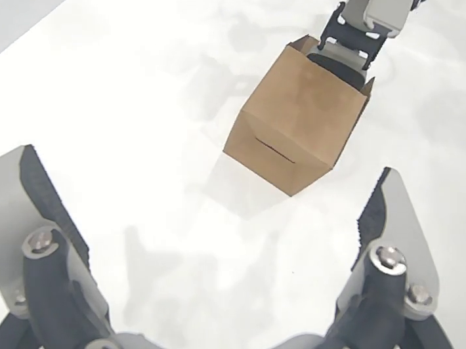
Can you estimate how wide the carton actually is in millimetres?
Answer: About 81 mm.
